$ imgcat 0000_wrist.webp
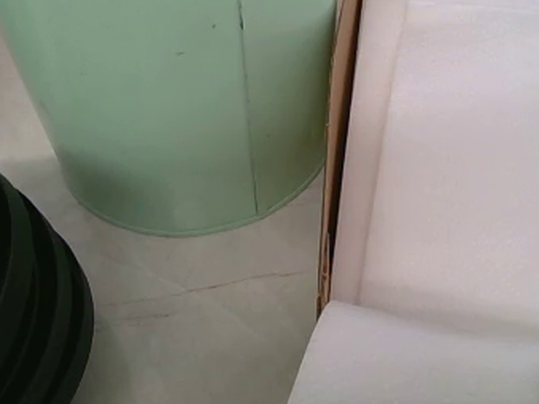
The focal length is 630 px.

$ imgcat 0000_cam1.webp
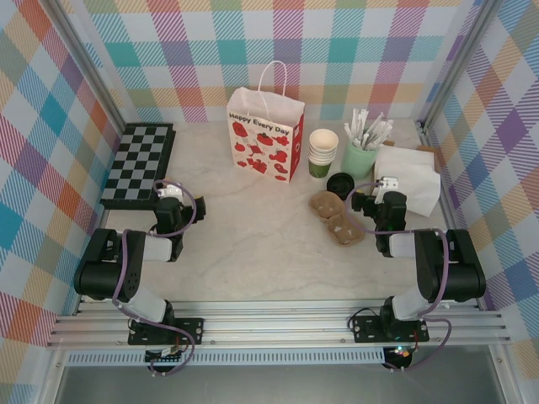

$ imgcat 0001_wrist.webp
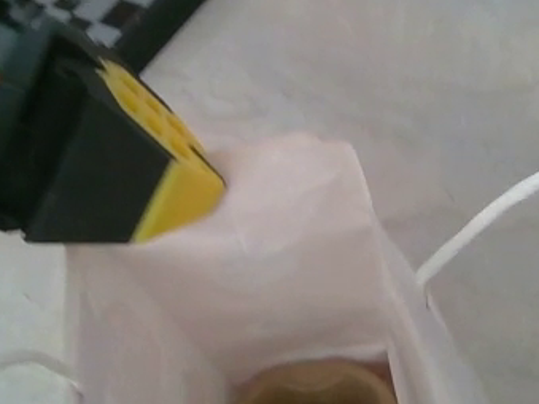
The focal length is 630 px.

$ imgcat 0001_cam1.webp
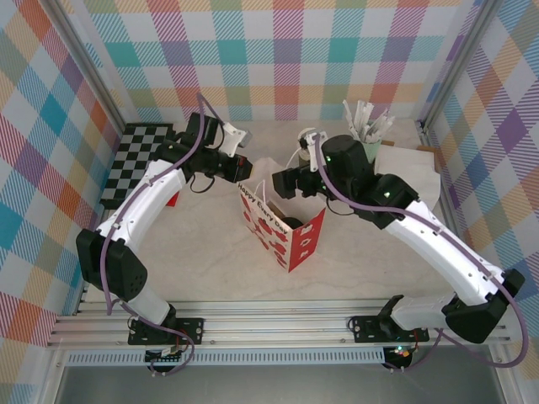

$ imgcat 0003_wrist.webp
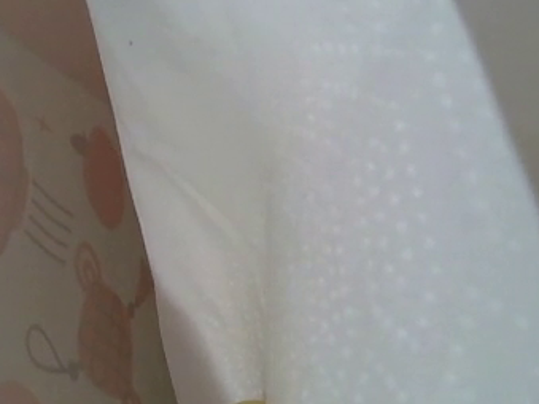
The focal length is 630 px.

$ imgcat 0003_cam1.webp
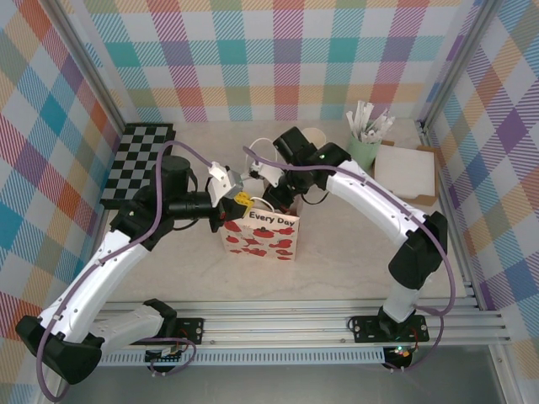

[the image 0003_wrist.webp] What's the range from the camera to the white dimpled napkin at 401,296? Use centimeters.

5.6 cm

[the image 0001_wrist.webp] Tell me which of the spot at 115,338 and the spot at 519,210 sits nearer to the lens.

the spot at 115,338

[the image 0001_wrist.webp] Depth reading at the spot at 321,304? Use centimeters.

31.3 cm

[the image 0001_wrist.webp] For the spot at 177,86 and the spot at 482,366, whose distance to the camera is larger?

the spot at 177,86

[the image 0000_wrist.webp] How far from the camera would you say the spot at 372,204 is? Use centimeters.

15.5 cm

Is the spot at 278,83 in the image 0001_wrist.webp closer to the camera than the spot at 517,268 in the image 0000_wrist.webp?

nope

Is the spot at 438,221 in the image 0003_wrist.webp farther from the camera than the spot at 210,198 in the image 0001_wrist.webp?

nope

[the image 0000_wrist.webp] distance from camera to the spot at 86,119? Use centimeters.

17.8 cm

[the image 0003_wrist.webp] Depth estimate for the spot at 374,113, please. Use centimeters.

6.0 cm

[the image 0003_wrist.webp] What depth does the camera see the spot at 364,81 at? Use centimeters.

6.1 cm

